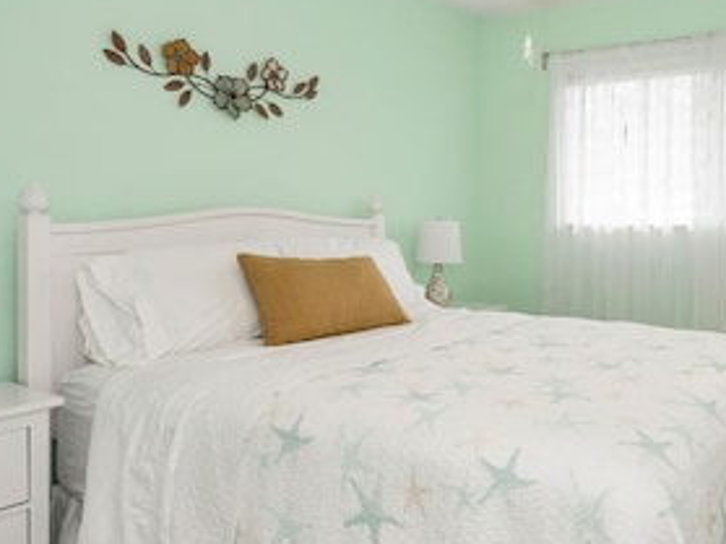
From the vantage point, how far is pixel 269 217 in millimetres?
3276

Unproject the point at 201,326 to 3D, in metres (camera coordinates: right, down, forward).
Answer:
(-0.52, 0.19, 2.65)

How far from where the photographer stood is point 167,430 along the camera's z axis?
2.06m

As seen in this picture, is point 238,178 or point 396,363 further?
point 238,178

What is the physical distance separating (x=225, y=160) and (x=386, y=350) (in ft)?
4.31

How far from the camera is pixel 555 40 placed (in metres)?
4.11

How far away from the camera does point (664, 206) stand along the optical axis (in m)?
3.61

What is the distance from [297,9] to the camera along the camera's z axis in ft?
11.4

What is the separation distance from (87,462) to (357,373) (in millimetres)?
921

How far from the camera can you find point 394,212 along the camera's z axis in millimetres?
3988

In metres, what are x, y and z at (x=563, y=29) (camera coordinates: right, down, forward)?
(1.26, -1.52, 4.07)

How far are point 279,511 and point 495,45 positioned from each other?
355cm

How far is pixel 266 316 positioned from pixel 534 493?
1.52 m

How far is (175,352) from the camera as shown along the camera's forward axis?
8.39 feet

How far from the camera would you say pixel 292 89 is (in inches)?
136

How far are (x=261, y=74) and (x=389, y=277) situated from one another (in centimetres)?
108

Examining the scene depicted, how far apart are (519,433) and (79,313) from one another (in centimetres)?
181

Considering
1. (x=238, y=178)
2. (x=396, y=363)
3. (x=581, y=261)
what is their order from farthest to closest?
(x=581, y=261) → (x=238, y=178) → (x=396, y=363)

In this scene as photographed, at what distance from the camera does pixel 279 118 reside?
11.2ft

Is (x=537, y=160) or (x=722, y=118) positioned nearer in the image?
(x=722, y=118)

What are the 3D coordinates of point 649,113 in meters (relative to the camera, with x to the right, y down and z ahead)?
(1.65, -0.93, 3.65)

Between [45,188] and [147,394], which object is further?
[45,188]

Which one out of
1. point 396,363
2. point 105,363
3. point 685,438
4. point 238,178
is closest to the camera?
point 685,438
